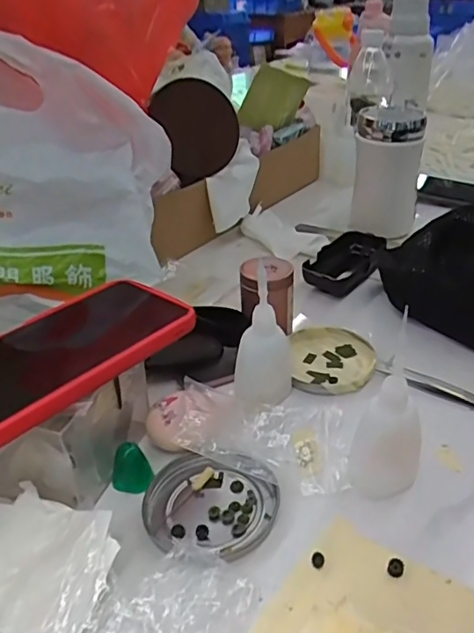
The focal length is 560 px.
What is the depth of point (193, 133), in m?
0.624
